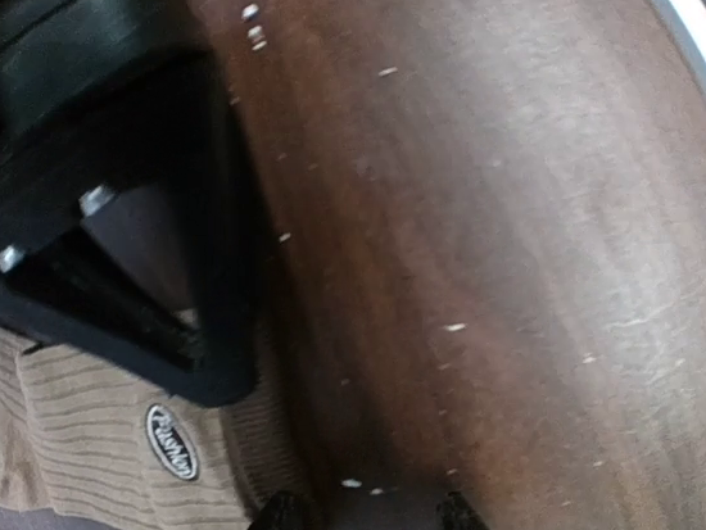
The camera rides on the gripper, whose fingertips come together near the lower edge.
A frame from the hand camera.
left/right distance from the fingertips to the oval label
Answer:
6.2 centimeters to the left, roughly.
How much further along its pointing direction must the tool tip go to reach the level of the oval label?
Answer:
It's 2.6 centimeters.
